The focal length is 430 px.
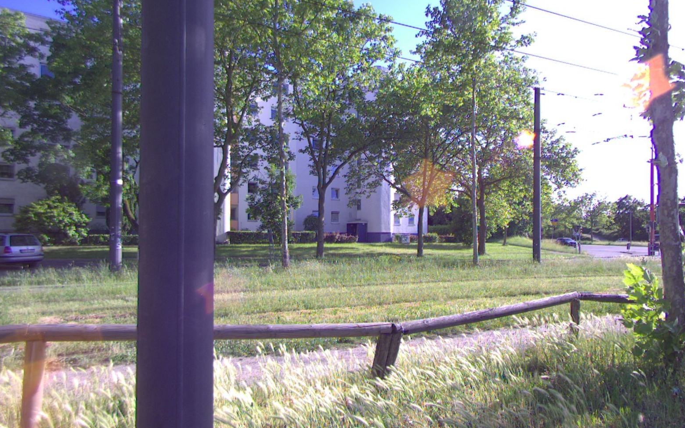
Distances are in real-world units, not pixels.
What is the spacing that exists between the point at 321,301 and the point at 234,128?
1486 centimetres

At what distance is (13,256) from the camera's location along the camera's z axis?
17.6m

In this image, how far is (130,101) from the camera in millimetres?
1837

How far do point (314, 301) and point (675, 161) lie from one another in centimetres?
596

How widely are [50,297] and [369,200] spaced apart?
4431 centimetres

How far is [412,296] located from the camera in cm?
925

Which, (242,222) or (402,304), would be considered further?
(242,222)

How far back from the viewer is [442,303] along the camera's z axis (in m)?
8.14

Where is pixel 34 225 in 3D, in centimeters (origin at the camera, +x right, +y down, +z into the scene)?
(-2550, 97, 3618)

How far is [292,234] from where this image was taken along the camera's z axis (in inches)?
1489

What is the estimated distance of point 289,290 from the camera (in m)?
10.1

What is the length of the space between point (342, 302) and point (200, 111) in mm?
6950

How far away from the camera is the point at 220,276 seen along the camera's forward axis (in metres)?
11.3

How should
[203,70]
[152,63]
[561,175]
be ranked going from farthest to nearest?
[561,175] > [203,70] > [152,63]

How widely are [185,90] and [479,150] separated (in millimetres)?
34112

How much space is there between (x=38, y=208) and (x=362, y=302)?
3319 cm

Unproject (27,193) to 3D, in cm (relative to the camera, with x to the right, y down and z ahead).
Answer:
(-2590, -163, 3604)

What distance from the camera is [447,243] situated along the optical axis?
46.8 m

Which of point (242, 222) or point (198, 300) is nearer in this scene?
point (198, 300)

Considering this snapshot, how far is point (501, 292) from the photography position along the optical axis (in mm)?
9850

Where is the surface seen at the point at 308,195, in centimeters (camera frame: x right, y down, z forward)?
(-394, -206, 5115)

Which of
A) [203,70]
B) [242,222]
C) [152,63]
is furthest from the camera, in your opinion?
[242,222]

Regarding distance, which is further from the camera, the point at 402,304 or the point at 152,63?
the point at 402,304
